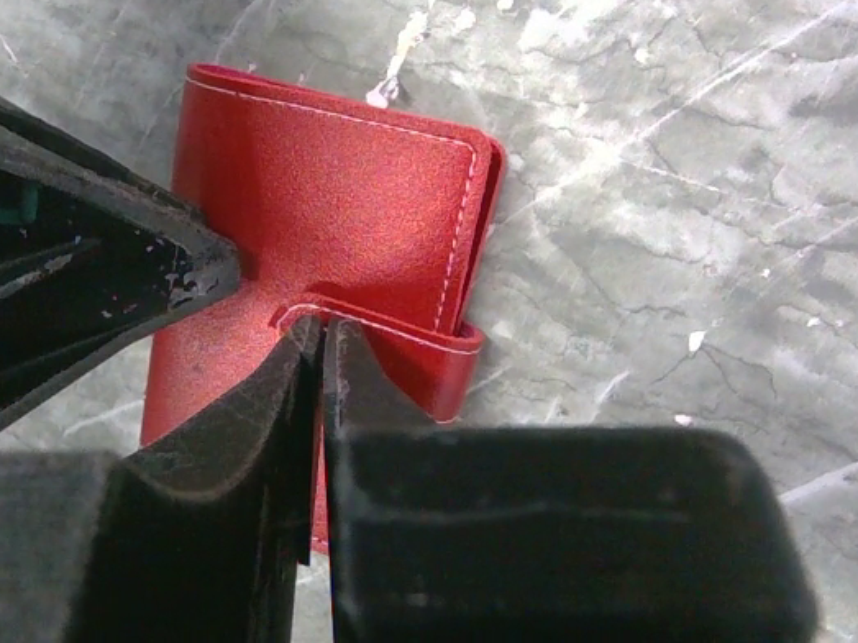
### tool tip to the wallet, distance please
about 3.1 cm

